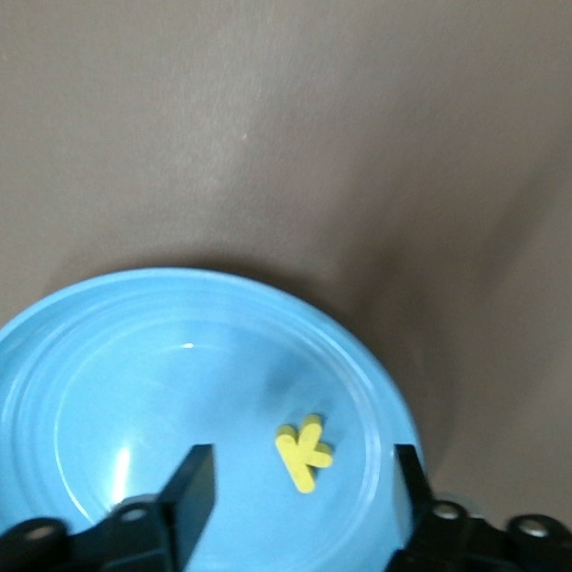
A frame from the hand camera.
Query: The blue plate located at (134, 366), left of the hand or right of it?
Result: Left.
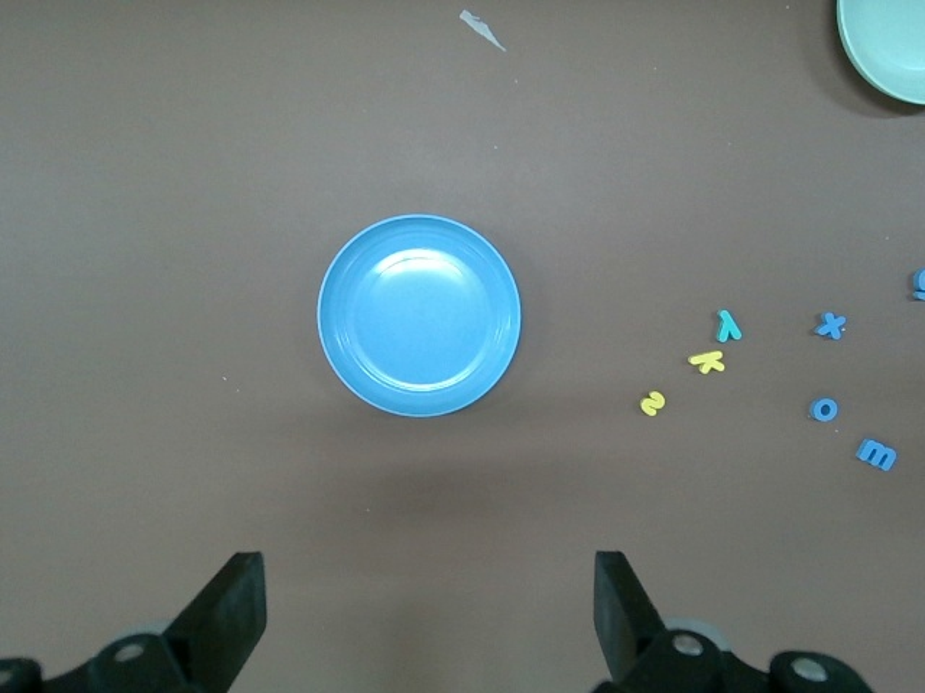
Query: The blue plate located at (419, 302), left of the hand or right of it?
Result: Left.
